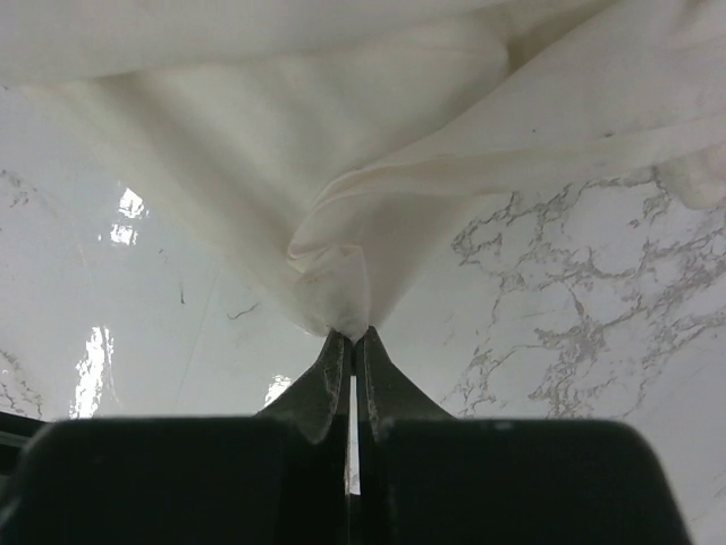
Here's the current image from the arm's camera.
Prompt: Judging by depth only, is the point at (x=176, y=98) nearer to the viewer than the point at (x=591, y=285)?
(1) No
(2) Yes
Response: 2

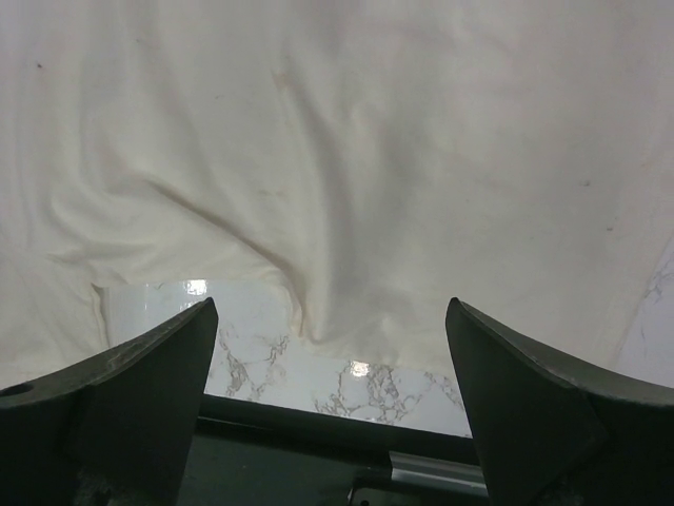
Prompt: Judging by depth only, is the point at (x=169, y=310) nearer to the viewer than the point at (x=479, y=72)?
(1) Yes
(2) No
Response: 2

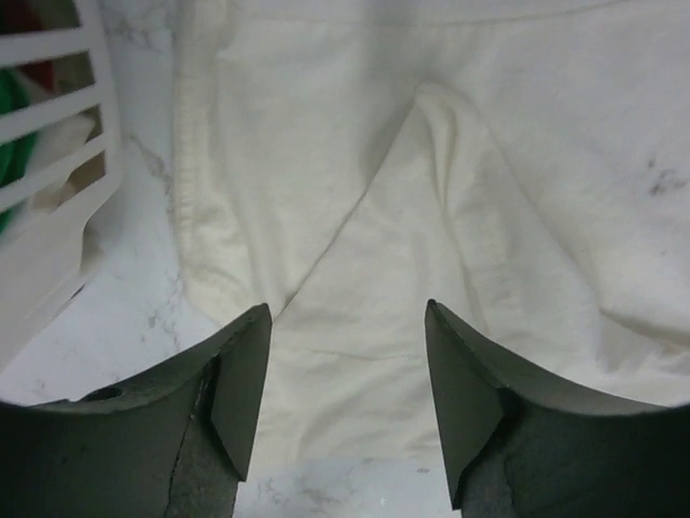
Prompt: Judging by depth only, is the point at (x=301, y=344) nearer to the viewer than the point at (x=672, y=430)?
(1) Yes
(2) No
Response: 2

